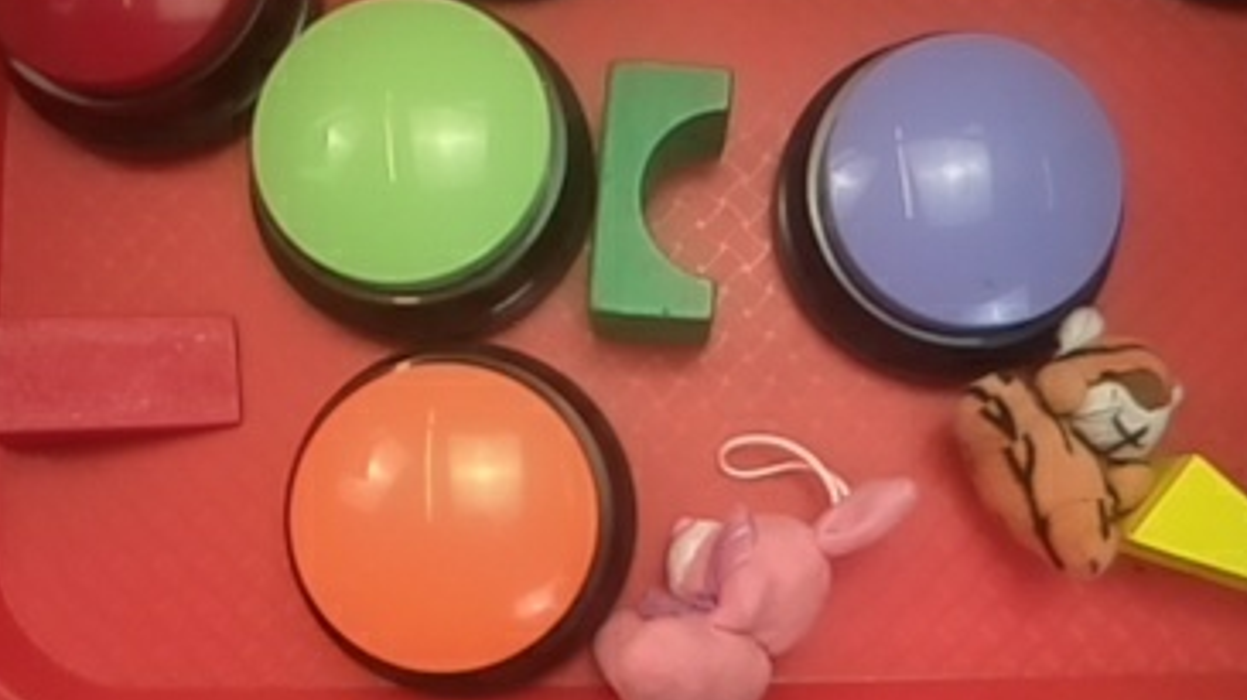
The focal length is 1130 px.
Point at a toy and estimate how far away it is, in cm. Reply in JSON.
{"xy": [719, 616], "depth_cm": 24.9}
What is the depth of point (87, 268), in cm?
28.9
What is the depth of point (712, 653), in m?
0.249
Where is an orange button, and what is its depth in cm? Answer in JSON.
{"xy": [445, 513], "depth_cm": 25.7}
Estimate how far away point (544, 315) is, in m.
0.289
